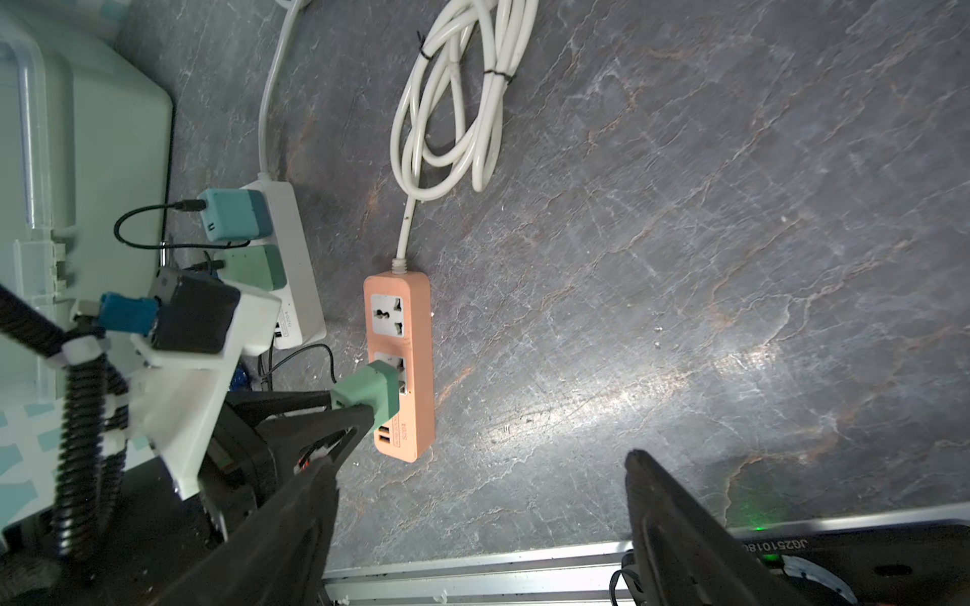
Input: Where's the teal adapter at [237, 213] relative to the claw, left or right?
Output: Left
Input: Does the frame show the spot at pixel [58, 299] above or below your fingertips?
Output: Above
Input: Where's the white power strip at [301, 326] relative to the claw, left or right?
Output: Left
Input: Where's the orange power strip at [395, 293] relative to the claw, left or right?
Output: Left
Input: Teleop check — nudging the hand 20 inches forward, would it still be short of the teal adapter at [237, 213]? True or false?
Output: False
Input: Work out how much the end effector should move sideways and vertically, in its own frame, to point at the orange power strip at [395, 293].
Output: Left 7.1 centimeters, down 4.1 centimeters
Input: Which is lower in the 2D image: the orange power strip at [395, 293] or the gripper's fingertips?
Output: The gripper's fingertips
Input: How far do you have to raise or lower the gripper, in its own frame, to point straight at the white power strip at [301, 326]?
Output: Down 9.4 centimeters
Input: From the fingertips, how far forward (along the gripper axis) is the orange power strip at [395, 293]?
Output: 19.5 centimeters
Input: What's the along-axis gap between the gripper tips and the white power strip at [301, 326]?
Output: 23.0 centimeters
